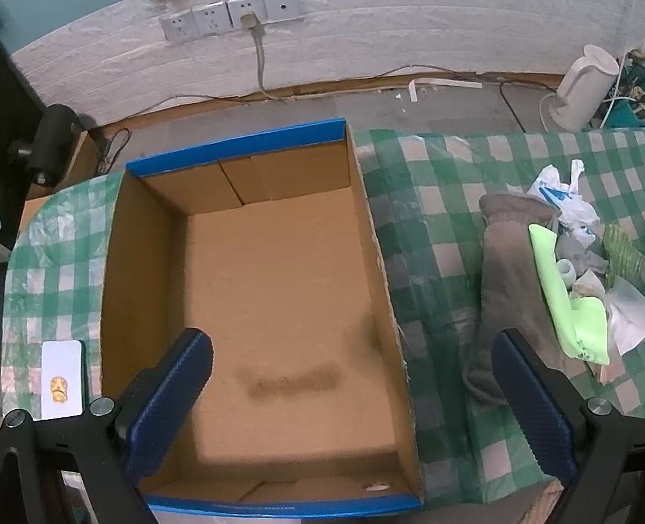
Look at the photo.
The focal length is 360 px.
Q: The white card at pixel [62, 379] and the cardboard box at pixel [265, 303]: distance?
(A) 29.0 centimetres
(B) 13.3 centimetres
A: (A)
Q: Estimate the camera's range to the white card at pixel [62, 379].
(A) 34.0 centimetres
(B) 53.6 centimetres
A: (A)
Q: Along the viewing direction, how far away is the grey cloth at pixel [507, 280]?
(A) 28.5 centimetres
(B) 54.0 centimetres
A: (A)
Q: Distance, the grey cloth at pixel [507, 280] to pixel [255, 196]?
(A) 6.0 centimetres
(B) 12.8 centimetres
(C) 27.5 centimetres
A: (C)
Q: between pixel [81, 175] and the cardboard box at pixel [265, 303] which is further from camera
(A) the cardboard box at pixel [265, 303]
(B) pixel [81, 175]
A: (B)
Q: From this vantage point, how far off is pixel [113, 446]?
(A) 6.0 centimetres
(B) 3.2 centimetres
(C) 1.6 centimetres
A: (A)
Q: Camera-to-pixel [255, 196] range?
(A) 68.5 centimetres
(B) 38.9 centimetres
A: (B)
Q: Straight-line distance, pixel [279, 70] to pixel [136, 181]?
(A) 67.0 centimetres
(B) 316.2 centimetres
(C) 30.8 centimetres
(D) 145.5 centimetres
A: (A)
